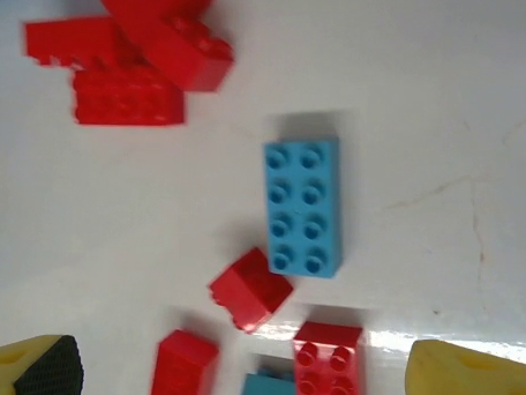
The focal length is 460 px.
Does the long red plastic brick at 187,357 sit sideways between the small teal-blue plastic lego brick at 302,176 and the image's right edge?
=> No.
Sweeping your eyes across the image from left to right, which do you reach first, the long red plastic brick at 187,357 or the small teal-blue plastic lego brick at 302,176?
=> The long red plastic brick.
